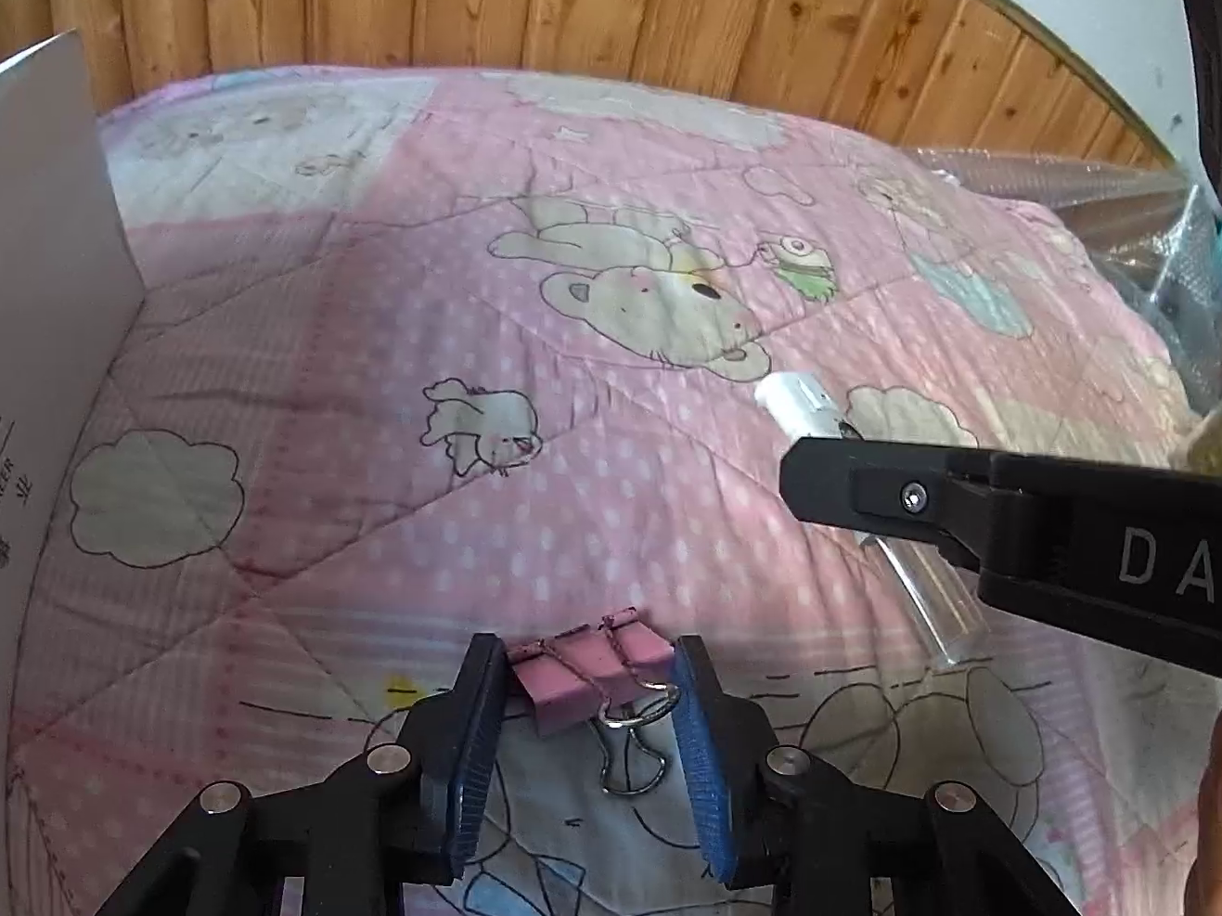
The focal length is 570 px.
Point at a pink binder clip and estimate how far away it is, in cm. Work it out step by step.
Position in the image: (582, 673)
Edges: (581, 625), (615, 727)
Size in the image = √((615 − 581)² + (727 − 625)²) = 108 px
Physical size ≈ 2.5 cm
Depth = focal length × physical size / size in the image = 570 × 2.5 / 108 = 13.2 cm
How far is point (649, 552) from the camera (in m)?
0.147
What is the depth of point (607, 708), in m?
0.121
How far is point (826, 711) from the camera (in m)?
0.129
